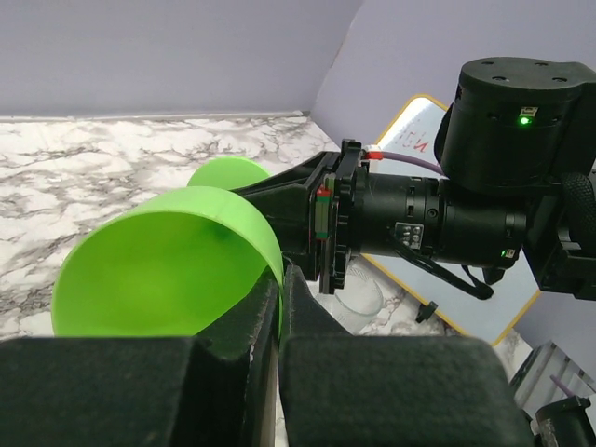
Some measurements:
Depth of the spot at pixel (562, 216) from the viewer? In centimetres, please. About 20.3 centimetres.
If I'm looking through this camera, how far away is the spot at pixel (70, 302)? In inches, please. Approximately 5.2 inches.
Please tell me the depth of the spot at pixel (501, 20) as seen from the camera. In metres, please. The camera is 0.625 metres from the spot at pixel (501, 20).
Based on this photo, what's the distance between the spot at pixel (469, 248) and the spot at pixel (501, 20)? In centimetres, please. approx 59.8 centimetres
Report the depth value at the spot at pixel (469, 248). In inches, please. 8.8 inches, roughly.
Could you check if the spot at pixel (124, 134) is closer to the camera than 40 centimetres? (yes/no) No.
